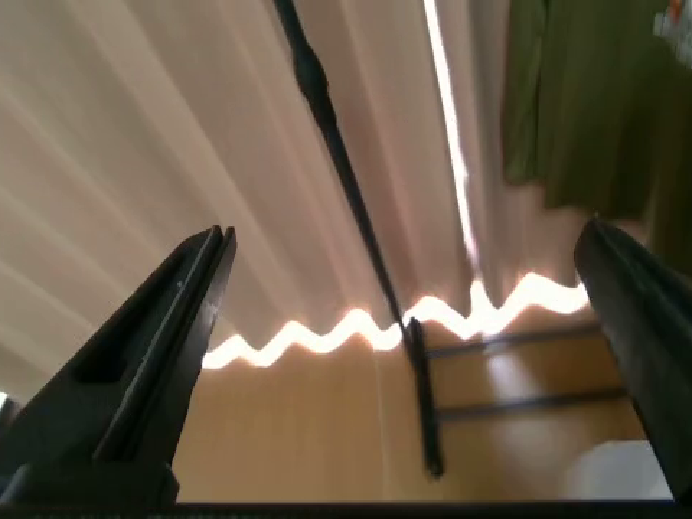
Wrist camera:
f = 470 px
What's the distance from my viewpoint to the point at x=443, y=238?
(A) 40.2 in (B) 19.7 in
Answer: A
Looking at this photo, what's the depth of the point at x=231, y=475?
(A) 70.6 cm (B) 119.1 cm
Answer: B
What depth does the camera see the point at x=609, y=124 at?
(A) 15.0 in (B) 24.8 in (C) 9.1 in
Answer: B
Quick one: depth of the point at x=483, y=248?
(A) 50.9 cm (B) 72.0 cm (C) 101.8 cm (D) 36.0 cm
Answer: C
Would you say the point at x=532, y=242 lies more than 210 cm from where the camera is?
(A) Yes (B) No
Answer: B
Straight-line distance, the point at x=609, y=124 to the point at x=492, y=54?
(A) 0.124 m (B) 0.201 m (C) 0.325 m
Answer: B
